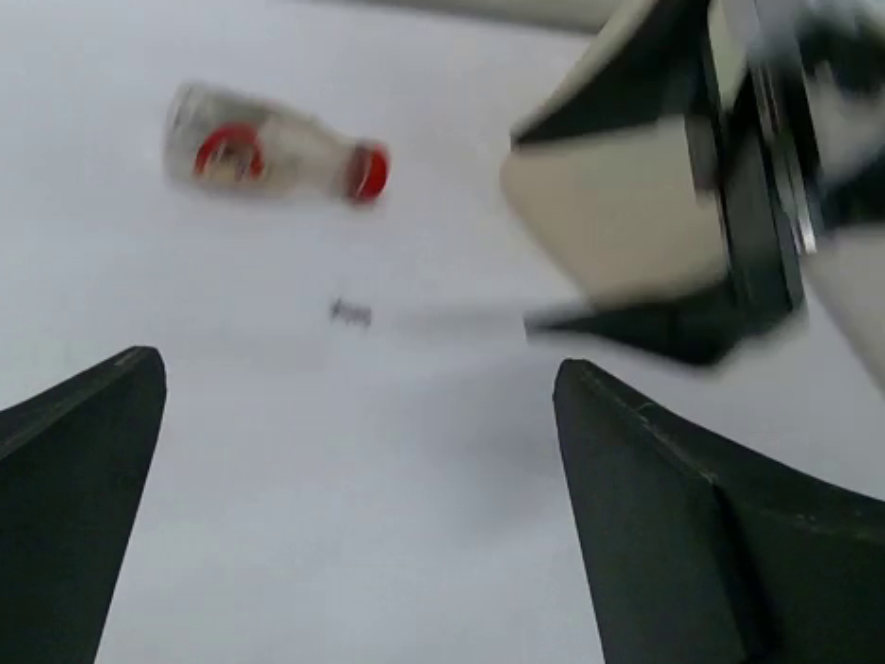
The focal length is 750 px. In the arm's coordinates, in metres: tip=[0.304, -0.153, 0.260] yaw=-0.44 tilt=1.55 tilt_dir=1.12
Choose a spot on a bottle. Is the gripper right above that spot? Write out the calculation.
Bottle: at (263, 165)
Where the gripper would land: (119, 635)
Offset right in the image: about 0.022 m
Offset up in the image: about 0.272 m
Image right, in the arm's axes = (cos(yaw), sin(yaw)) = (cos(-0.44), sin(-0.44)) = (0.905, -0.426)
Image up, in the arm's axes = (-sin(yaw), cos(yaw)) = (0.426, 0.905)
Move = offset right * image right + offset up * image up = 0.022 * (0.905, -0.426) + 0.272 * (0.426, 0.905) = (0.136, 0.237) m
Target = tip + move = (0.304, -0.153) + (0.136, 0.237) = (0.440, 0.084) m
Distance to move = sqrt(0.136^2 + 0.237^2) = 0.273 m
Lined up (within 0.02 m)? 0.273 >= 0.02, so no
